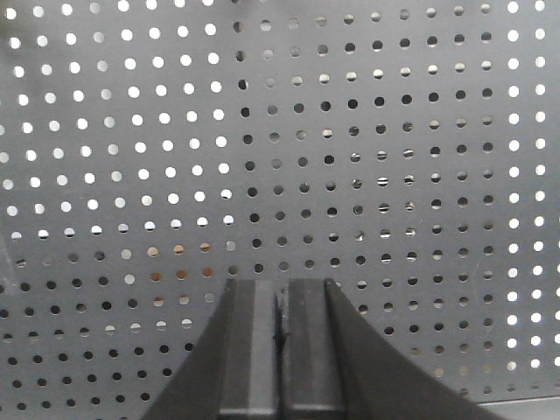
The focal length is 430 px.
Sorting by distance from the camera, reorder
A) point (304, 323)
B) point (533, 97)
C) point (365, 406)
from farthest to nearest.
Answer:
point (533, 97), point (304, 323), point (365, 406)

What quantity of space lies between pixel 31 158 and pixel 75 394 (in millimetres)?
150

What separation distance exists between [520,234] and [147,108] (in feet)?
0.773

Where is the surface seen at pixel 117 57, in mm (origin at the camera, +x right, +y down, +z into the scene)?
(-94, -80, 250)

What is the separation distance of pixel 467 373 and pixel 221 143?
0.701 ft

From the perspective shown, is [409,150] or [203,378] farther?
[409,150]

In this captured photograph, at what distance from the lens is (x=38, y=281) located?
270 millimetres

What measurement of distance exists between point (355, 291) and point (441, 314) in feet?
0.184

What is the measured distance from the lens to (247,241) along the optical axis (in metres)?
0.264

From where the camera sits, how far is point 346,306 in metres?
0.098

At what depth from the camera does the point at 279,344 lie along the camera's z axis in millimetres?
91

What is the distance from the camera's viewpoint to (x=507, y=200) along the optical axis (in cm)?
26.6

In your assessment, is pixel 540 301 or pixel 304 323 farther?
pixel 540 301

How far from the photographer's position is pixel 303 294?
0.106 metres

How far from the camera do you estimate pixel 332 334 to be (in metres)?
0.091

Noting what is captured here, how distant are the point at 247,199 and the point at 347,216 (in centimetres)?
6.2

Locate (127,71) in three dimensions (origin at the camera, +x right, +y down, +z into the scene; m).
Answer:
(-0.089, -0.073, 0.252)

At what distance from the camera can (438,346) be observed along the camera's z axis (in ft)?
0.932

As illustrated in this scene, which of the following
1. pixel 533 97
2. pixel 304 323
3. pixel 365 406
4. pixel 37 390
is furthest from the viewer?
pixel 37 390

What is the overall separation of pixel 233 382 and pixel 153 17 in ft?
0.741

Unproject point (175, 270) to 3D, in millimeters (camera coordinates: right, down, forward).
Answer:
(-66, 45, 269)

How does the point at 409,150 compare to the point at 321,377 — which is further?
the point at 409,150

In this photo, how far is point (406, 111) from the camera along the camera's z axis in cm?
25.7
